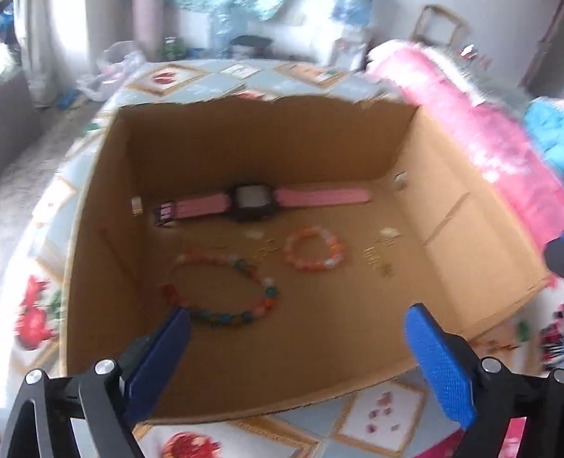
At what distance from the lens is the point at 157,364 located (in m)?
0.079

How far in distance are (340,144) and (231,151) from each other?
111 mm

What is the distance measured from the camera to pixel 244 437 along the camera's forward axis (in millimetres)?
164

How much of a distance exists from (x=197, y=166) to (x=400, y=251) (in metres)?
0.219

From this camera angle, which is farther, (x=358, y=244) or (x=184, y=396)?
(x=358, y=244)

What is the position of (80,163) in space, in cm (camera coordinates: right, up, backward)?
(-26.4, 8.6, -29.9)

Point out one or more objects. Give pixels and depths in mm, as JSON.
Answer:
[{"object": "pink watch", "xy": [250, 203], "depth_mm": 269}, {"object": "cardboard box", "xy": [458, 233], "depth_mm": 231}]

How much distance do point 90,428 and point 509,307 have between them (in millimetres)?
254

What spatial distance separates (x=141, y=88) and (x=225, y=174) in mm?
337

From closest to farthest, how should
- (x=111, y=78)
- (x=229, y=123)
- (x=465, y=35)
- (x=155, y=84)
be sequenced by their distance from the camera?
(x=229, y=123) → (x=155, y=84) → (x=111, y=78) → (x=465, y=35)

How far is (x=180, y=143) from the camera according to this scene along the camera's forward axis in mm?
232

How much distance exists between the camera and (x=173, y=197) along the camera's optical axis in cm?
27.5

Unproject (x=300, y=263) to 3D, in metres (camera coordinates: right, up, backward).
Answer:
(0.016, -0.030, -0.249)

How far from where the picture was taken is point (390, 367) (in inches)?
8.12

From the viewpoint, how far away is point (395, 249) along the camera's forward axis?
27.8 cm

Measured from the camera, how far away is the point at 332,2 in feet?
5.096

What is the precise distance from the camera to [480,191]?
0.199 m

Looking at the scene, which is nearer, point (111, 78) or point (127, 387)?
point (127, 387)
